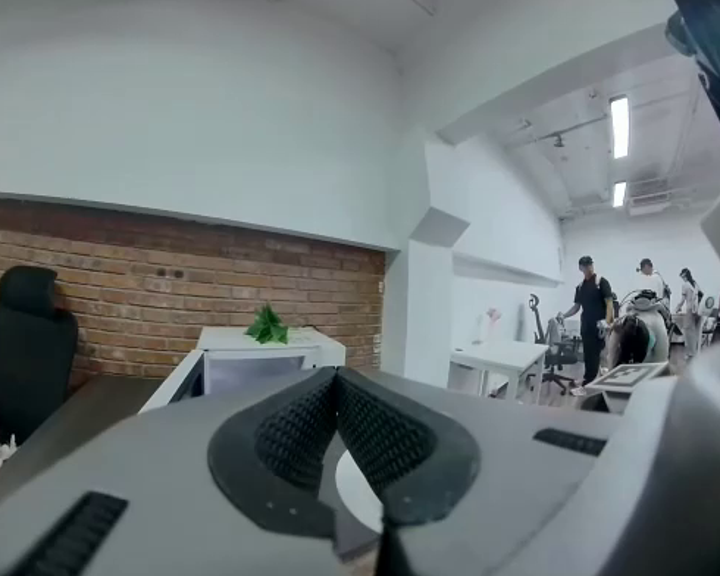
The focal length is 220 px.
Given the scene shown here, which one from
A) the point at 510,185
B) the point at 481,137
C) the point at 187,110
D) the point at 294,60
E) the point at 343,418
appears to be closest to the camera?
the point at 343,418

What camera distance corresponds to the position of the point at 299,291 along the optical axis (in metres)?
0.999

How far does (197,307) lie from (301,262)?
0.495 metres

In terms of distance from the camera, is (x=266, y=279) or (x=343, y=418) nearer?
(x=343, y=418)

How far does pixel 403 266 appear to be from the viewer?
3.898ft

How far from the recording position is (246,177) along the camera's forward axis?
0.726m

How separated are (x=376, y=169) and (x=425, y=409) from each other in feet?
4.138

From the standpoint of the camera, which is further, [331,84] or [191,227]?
[331,84]

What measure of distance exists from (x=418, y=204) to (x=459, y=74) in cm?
92.2

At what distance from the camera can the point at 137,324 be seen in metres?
0.601

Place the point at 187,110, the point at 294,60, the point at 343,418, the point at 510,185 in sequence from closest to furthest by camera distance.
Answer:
the point at 343,418 → the point at 187,110 → the point at 294,60 → the point at 510,185

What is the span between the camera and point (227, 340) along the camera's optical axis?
56.4cm

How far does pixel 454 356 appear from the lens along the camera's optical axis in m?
1.547

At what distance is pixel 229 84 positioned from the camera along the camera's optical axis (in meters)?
0.644

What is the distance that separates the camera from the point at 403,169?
1.183 m

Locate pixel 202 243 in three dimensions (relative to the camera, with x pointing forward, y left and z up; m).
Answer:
(0.746, 0.631, 0.169)

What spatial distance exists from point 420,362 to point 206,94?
5.500 feet

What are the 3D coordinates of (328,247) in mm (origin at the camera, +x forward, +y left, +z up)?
(1092, 158, 203)

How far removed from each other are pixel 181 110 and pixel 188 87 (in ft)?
0.467

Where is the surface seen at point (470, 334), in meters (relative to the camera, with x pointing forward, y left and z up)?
(1.932, -1.003, -0.430)

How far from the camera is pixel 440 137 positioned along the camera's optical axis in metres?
1.167

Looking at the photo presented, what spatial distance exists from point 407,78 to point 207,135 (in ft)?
5.162

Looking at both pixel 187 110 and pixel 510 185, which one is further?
pixel 510 185
